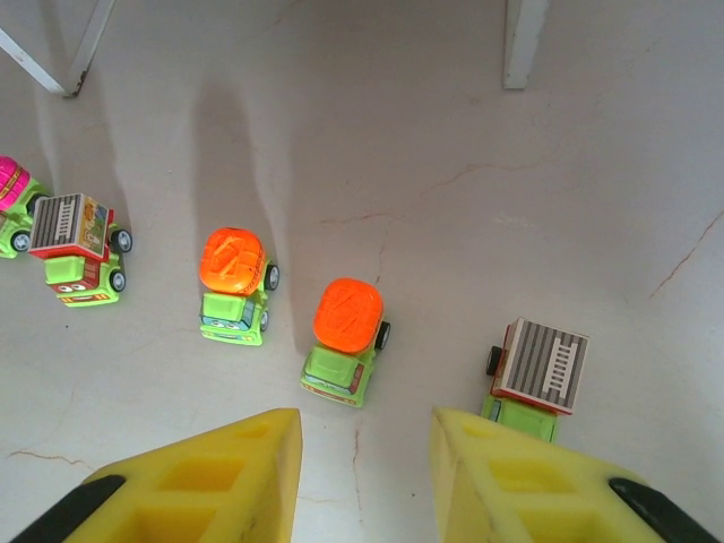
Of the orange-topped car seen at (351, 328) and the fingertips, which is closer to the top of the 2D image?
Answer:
The orange-topped car seen at (351, 328) is nearer the top of the 2D image than the fingertips.
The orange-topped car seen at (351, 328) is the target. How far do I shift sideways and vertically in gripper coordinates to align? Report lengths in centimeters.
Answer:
It's 0.6 centimeters left and 2.7 centimeters down in the gripper's frame.
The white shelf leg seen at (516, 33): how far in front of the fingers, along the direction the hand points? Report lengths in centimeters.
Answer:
16.4 centimeters more.
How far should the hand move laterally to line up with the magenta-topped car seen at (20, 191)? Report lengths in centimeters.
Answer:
I'd say 19.2 centimeters left.
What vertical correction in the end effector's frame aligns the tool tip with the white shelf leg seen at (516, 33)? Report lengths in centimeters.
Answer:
The TCP, moving up or down in gripper coordinates to center on the white shelf leg seen at (516, 33), needs to go 7.9 centimeters up.
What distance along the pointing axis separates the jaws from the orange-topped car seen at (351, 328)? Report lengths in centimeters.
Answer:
That'd be 7.9 centimeters.
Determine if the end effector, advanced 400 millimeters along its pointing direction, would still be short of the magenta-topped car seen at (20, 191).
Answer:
no
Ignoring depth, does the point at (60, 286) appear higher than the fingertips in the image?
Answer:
Yes.
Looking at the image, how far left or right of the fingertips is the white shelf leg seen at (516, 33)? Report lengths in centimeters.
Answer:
7.0 centimeters right, approximately.
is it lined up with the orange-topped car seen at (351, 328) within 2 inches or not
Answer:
yes
